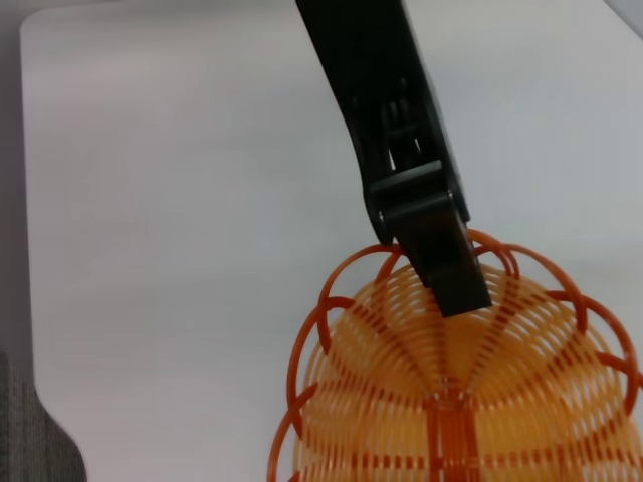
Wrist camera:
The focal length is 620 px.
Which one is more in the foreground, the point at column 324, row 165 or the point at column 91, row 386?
The point at column 91, row 386
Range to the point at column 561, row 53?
Roughly 470 mm
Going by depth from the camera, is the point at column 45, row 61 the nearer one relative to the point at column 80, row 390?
No
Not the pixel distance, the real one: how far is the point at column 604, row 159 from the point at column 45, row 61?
Roughly 392 mm
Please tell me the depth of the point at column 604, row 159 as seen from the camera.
Roughly 428 mm
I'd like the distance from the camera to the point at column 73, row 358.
Roughly 345 mm
